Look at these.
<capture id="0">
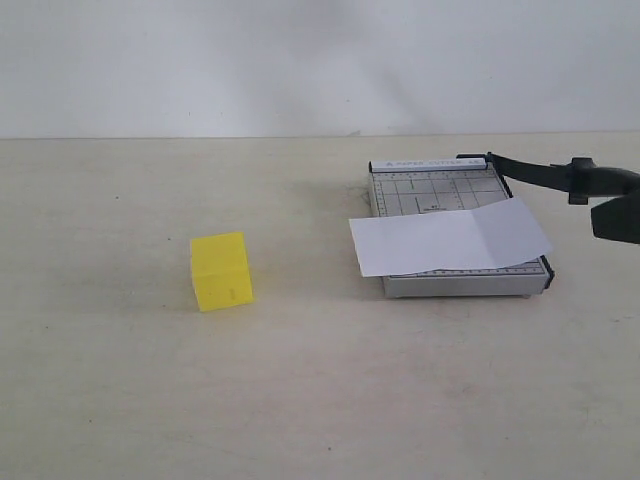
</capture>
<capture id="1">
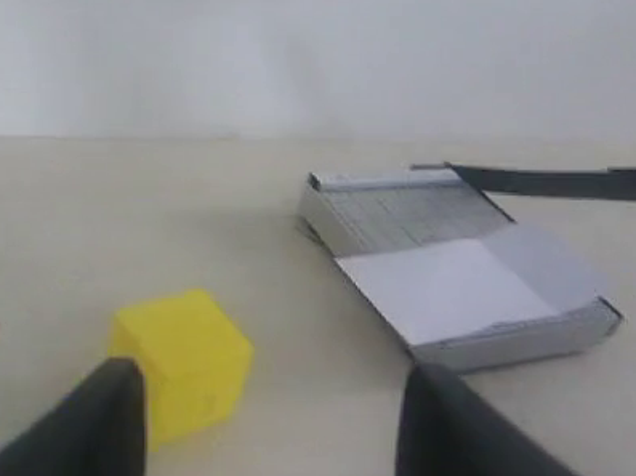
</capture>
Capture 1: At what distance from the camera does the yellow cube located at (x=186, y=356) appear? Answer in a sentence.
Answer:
The range from the camera to the yellow cube located at (x=186, y=356) is 16.9in.
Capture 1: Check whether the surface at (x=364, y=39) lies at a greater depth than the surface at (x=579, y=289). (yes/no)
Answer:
Yes
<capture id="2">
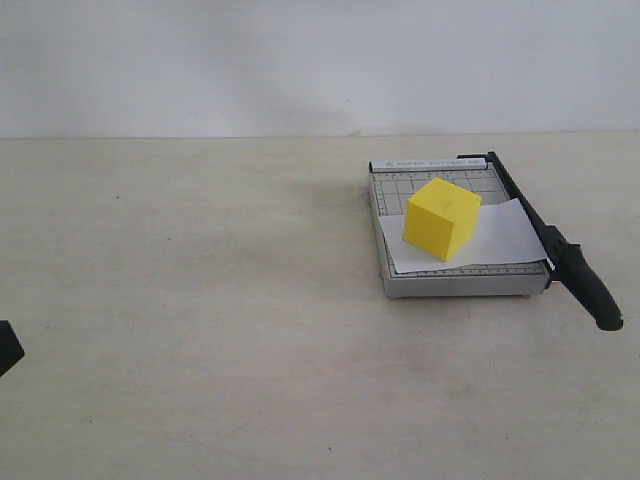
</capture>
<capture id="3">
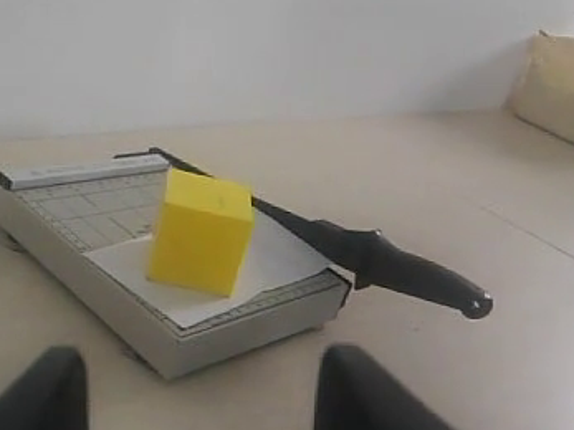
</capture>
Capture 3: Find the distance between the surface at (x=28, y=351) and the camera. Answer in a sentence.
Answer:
The depth at the surface at (x=28, y=351) is 19.2in.
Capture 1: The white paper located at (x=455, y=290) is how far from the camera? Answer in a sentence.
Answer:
The camera is separated from the white paper located at (x=455, y=290) by 23.7in.
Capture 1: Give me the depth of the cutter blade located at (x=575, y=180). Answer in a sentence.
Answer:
The cutter blade located at (x=575, y=180) has a depth from the camera of 26.2in.
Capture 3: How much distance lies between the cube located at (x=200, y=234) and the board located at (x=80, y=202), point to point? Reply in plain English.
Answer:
Straight-line distance, the cube located at (x=200, y=234) to the board located at (x=80, y=202): 5.2in.
